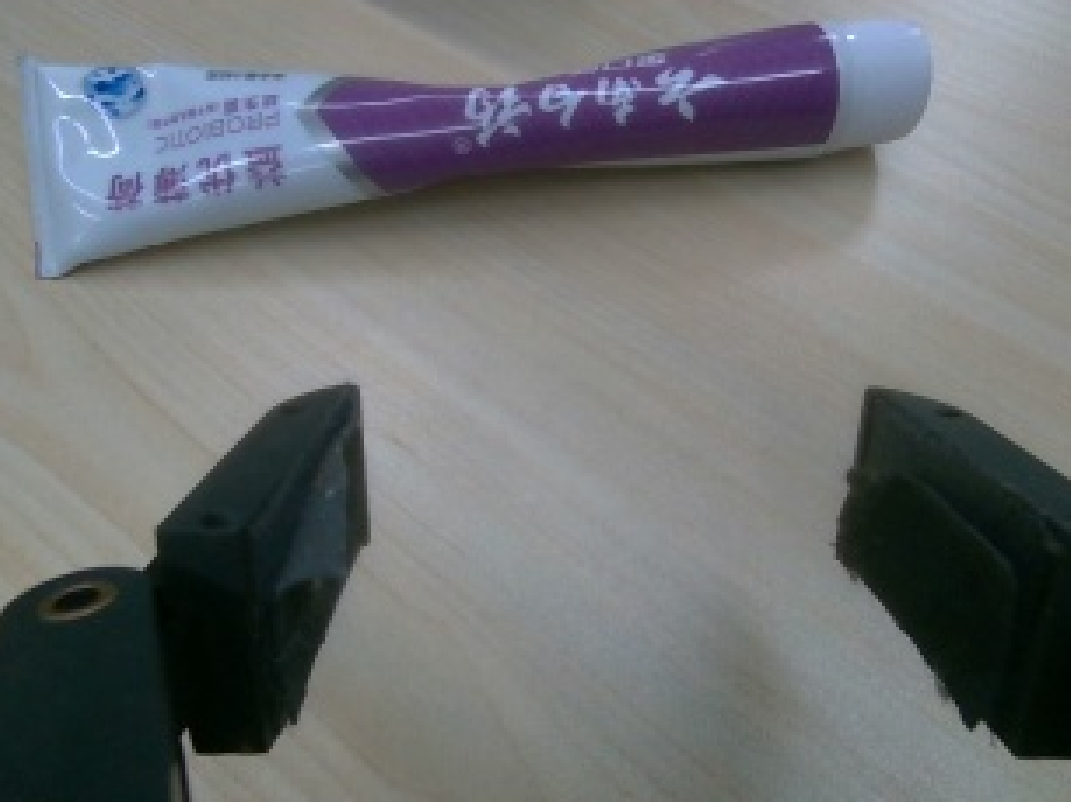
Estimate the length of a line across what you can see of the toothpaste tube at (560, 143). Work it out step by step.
True span ≈ 19.1 cm
Edges: (34, 168), (911, 127)
Span in pixels = √((911 - 34)² + (168 - 127)²) = 878 px
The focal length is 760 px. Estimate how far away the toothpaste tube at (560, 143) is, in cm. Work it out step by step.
Depth = focal length × true span / span in pixels = 760 × 19.1 / 878 = 16.5 cm
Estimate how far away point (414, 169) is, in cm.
15.8
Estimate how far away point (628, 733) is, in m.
0.12
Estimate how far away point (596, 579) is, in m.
0.13
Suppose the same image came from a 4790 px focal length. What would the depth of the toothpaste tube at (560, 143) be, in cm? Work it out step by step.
Depth = focal length × true span / span in pixels = 4790 × 19.1 / 878 = 104.2 cm
